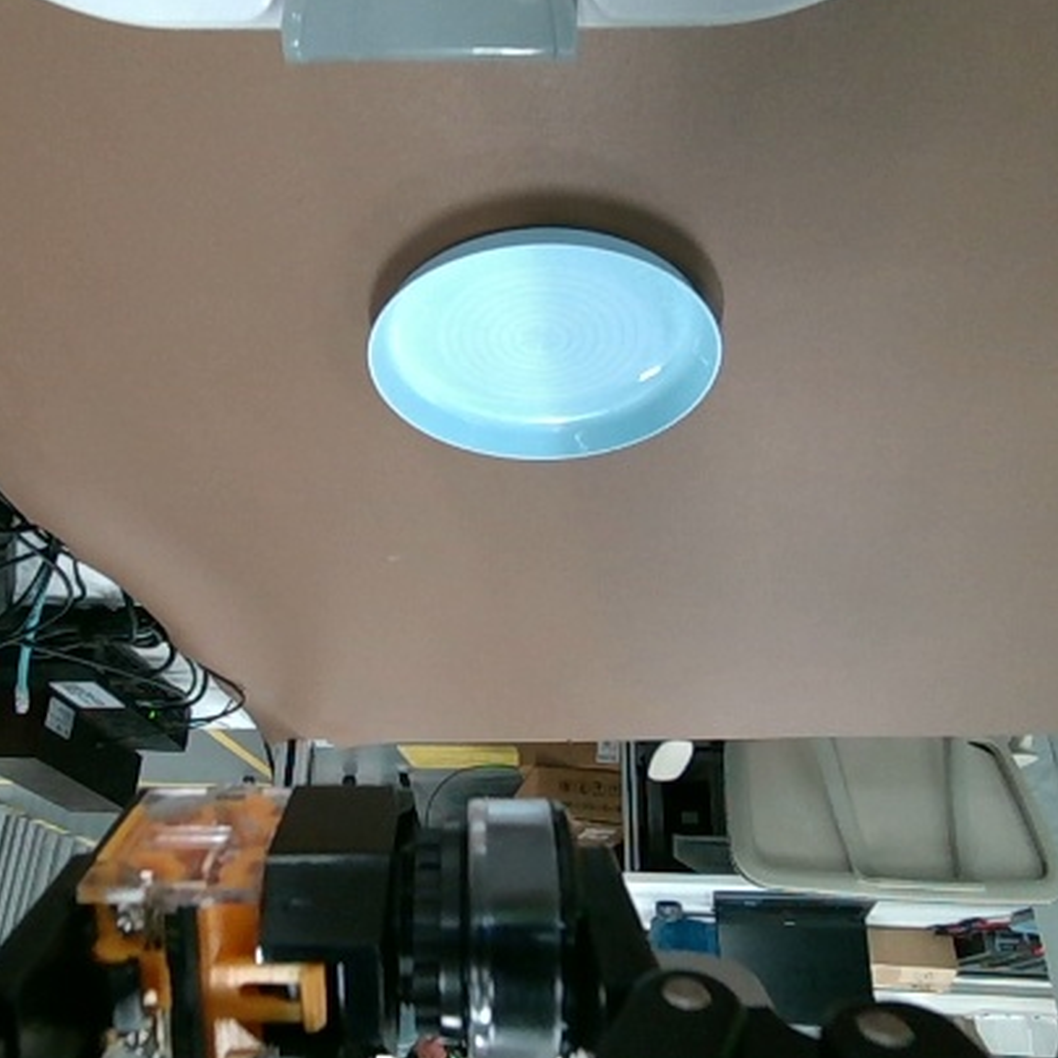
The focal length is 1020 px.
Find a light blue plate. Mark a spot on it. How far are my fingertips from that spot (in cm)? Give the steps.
Where the fingertips would meet: pixel (338, 884), depth ≈ 16.4 cm
Light blue plate: pixel (536, 343), depth ≈ 55.4 cm
Ahead = object depth - fingertip depth = 55.4 - 16.4 = 39.0 cm
Right of the fingertips ≈ 8.3 cm
Down from the fingertips ≈ -15.4 cm
Distance = sqrt(ahead^2 + right^2 + down^2) = sqrt(39.0^2 + 8.3^2 + (-15.4)^2) = 42.7 cm
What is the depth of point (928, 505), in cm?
67.6
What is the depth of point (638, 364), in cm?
55.9
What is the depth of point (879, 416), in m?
0.594
